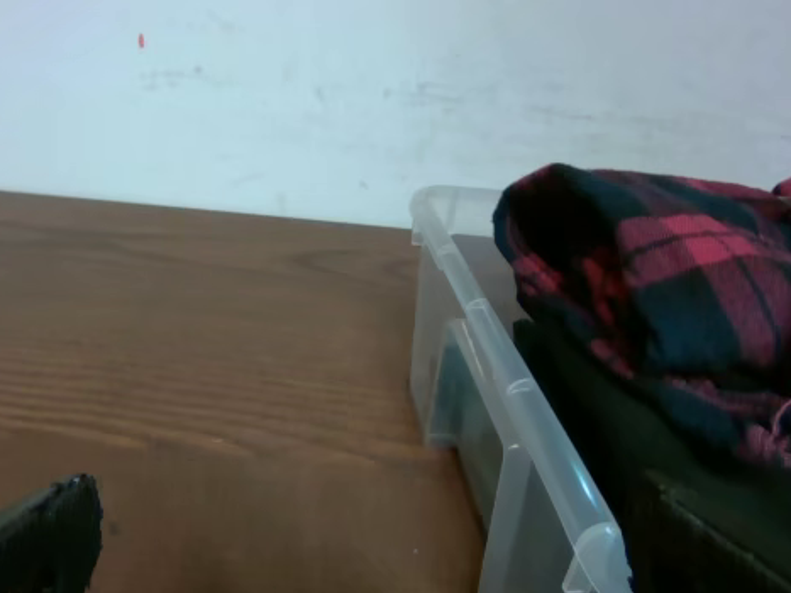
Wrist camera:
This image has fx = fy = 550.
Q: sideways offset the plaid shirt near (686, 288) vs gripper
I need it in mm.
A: Right 118mm
